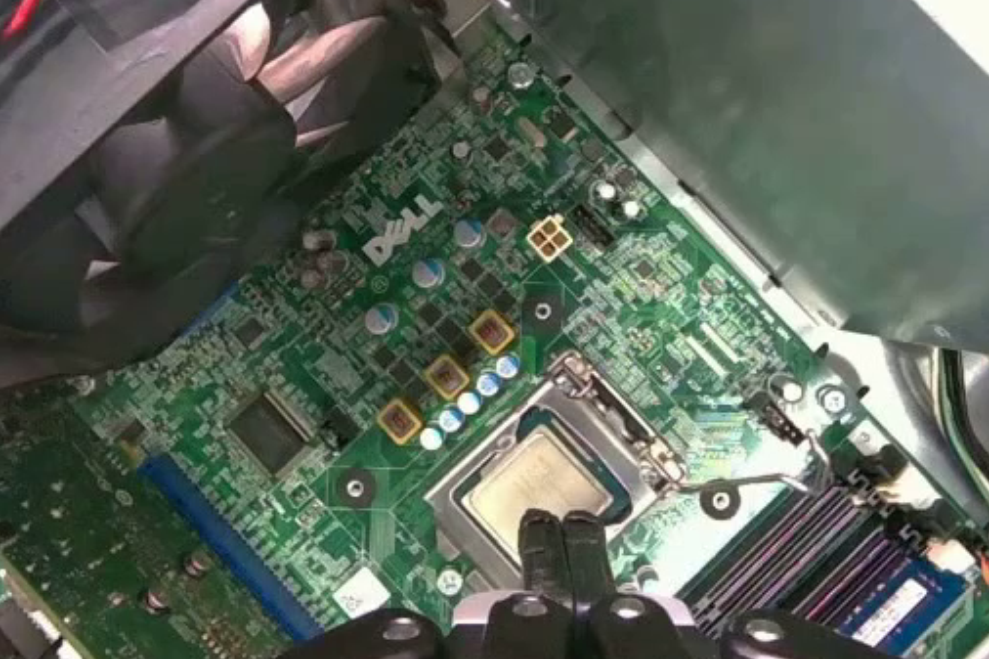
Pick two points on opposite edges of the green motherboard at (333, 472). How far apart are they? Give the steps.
True size ≈ 18.3 cm
Edge pixels: (73, 642), (700, 234)
Size in the image = sqrt((700 - 73)^2 + (642 - 234)^2) = 748 px
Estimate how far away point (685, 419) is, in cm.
22.6
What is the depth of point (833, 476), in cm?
22.0
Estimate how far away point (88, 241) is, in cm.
13.1
